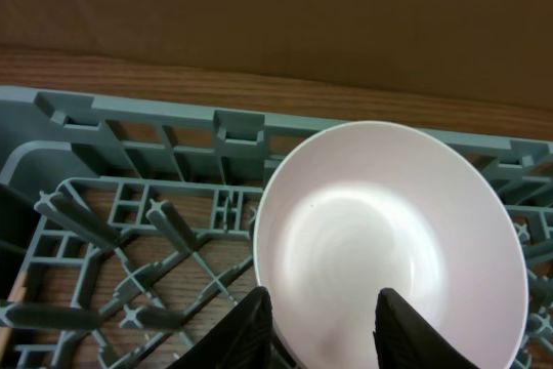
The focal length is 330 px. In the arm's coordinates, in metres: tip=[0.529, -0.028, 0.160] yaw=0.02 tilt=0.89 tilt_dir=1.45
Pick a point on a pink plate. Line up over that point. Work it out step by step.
Pink plate: at (383, 215)
Spot straight below the gripper: (285, 328)
Offset right in the image ≈ 0.045 m
Offset up in the image ≈ 0.054 m
Image right, in the arm's axes = (cos(yaw), sin(yaw)) = (cos(0.02), sin(0.02)) = (1.000, 0.020)
Image up, in the arm's axes = (-sin(yaw), cos(yaw)) = (-0.020, 1.000)
Move = offset right × image right + offset up × image up = 0.045 × (1.000, 0.020) + 0.054 × (-0.020, 1.000) = (0.044, 0.055) m
Goal = tip + move = (0.529, -0.028) + (0.044, 0.055) = (0.573, 0.027) m
Length of the move = √(0.044² + 0.055²) = 0.070 m
Lined up already (within 0.02 m)? 0.070 ≥ 0.02, so no
